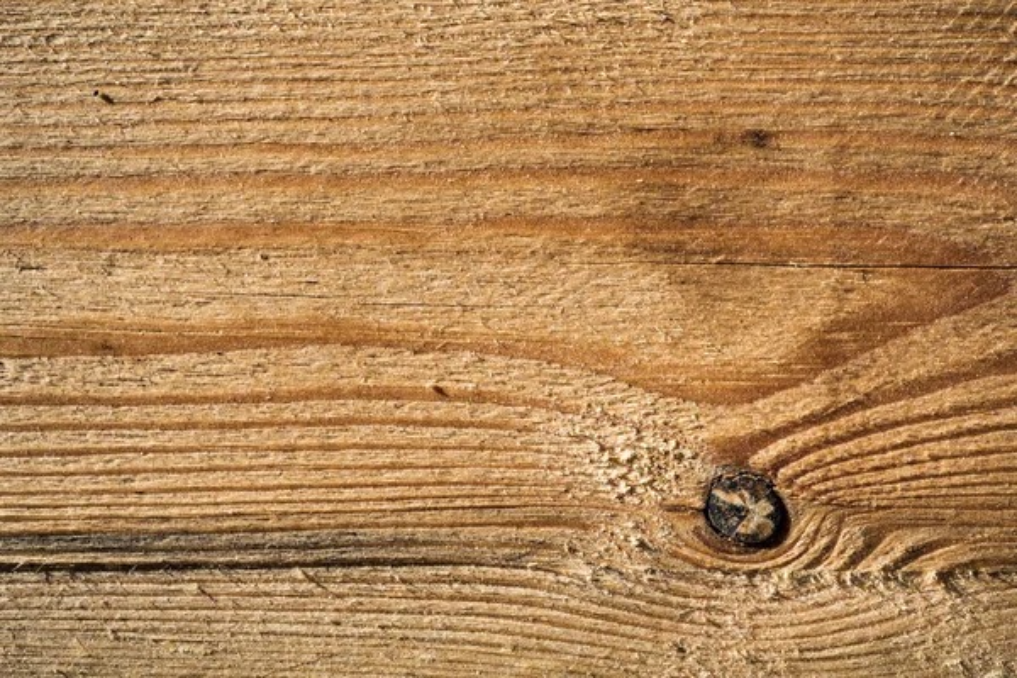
What is the Euclidean distance between the knot in wood at (744, 509) and the surface at (126, 512), in cm? A rough figure will do. Tell me briefly.
Answer: Estimated: 9cm.
Estimate how far from the lens the knot in wood is. Give it in cm. A rough figure will do. Tell me briefly.
Answer: Looks like 24cm.
How far is the surface at (731, 55) from where the picture was taken, in cm? A rough figure will do. Tell me briefly.
Answer: 24cm or so.
How far from the camera would you say the surface at (500, 190) is, in cm? A rough figure will do. Tell me briefly.
Answer: Approximately 24cm.
How far from the camera would you say the surface at (921, 531) is, in cm? A rough figure will do. Tell me briefly.
Answer: The surface at (921, 531) sits about 24cm away.
What depth would a depth sensor at the camera report for the surface at (126, 512), in cm? A rough figure will do. Tell me briefly.
Answer: 25cm from the camera.
Quick check: how far is the surface at (731, 55) from the surface at (500, 190), in cm? A rough figure will do. Tell me briefly.
Answer: The distance is about 4cm.
